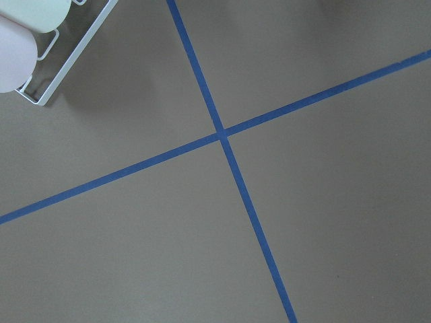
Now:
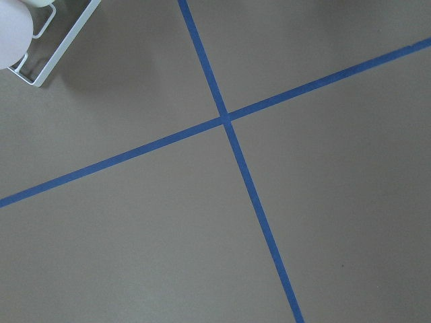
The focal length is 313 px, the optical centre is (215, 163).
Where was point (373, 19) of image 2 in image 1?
[362, 37]
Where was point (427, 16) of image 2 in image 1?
[414, 34]
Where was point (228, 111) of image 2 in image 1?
[224, 127]
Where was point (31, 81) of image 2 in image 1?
[36, 100]
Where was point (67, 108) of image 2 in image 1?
[70, 126]
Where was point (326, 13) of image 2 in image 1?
[317, 32]
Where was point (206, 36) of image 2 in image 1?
[202, 56]
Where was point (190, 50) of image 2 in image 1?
[187, 69]
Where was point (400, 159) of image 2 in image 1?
[392, 172]
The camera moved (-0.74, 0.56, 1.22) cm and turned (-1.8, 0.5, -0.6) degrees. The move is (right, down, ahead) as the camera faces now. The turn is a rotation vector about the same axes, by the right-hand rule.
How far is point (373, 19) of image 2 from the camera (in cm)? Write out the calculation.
Same point in image 1: (362, 37)
Lens distortion: small
Corrected for the turn = (362, 37) rotated by (1.8, -0.5, 0.6) degrees = (362, 28)
Disparity in x = 362 - 373 = -11 px
Pixels from centre = 362 - 215 = 147 px
Depth = (focal length * move right - pixels from centre * move ahead) / disparity = (313 * (-0.74) - 147 * 1.22) / (-11) = (-231.62 - 179.34) / (-11) = -410.96 / (-11) = 37.4 cm
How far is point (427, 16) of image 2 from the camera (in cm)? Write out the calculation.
Same point in image 1: (414, 34)
Lens distortion: small
Corrected for the turn = (414, 34) rotated by (1.8, -0.5, 0.6) degrees = (414, 25)
Disparity in x = 414 - 427 = -13 px
Pixels from centre = 414 - 215 = 199 px
Depth = (focal length * move right - pixels from centre * move ahead) / disparity = (313 * (-0.74) - 199 * 1.22) / (-13) = (-231.62 - 242.78) / (-13) = -474.4 / (-13) = 36.5 cm
